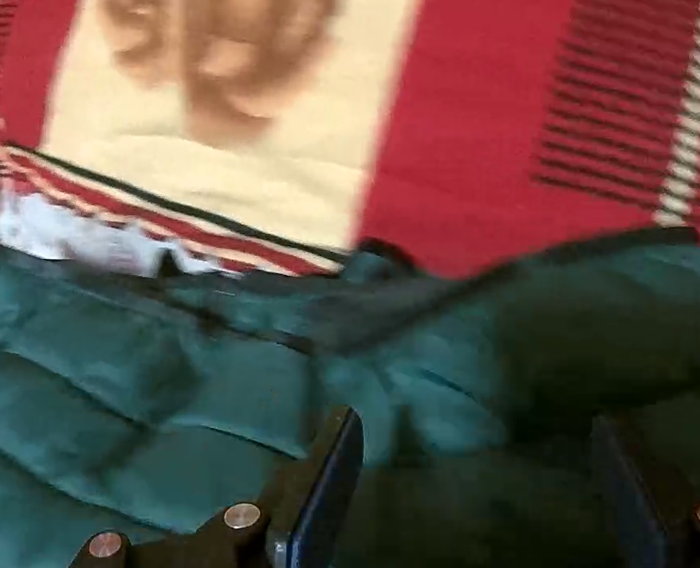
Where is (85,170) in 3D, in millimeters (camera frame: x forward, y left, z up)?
(306, 192, 78)

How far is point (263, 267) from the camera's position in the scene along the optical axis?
27.5 cm

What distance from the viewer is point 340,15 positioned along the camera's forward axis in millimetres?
218

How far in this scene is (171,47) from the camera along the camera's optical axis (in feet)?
0.853

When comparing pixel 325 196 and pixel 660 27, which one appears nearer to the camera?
pixel 660 27

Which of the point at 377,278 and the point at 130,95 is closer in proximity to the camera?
the point at 377,278

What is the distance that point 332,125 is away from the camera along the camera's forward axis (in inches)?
9.11

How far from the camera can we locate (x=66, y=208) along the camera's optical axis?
0.327 meters

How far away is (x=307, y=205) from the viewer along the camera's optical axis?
247 mm

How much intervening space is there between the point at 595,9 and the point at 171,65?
233 mm

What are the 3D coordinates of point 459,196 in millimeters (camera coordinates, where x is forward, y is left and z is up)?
(217, -49, 40)

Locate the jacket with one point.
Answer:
(107, 407)

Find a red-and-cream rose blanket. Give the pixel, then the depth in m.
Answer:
[466,48], 0.200 m

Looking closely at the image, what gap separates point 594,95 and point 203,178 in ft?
0.680

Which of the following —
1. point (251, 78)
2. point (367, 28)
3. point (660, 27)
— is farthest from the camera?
point (251, 78)

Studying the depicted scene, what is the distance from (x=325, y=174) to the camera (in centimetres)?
23.9

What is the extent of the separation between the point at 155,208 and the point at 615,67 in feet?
0.872

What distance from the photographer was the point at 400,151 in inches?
8.75

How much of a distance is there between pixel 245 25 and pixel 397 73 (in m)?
0.095
